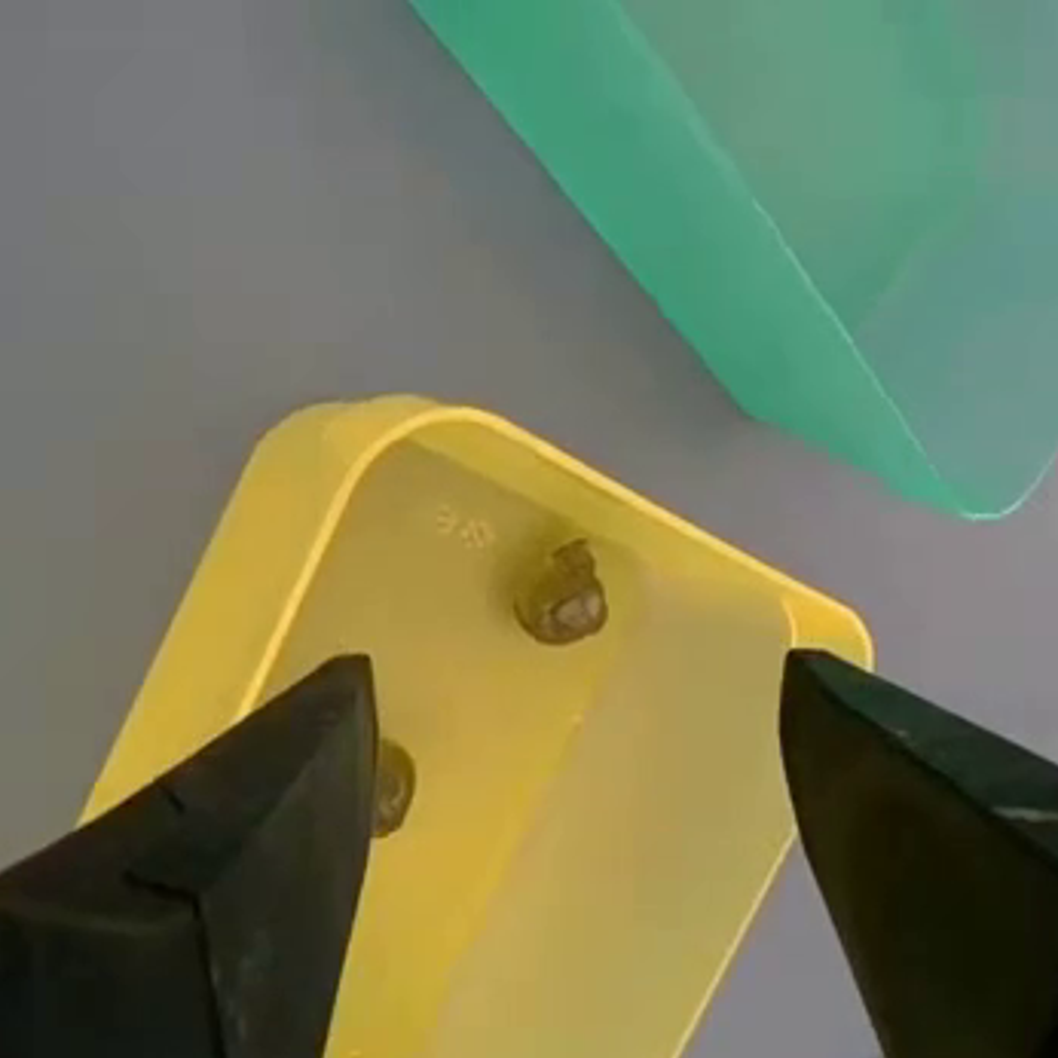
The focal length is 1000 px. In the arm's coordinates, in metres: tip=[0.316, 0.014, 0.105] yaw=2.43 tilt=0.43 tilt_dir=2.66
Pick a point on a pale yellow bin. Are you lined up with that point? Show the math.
Pale yellow bin: at (426, 799)
Where the gripper would land: (312, 510)
Gap right in the image ≈ 0.026 m
Gap up in the image ≈ -0.074 m
Image right, in the arm's axes = (cos(yaw), sin(yaw)) = (cos(2.43), sin(2.43)) = (-0.757, 0.653)
Image up, in the arm's axes = (-sin(yaw), cos(yaw)) = (-0.653, -0.757)
Move = gap right × image right + gap up × image up = 0.026 × (-0.757, 0.653) + (-0.074) × (-0.653, -0.757) = (0.029, 0.073) m
Goal = tip + move = (0.316, 0.014) + (0.029, 0.073) = (0.345, 0.087) m
Length of the move = √(0.029² + 0.073²) = 0.079 m
Lined up (within 0.02 m)? 0.079 ≥ 0.02, so no
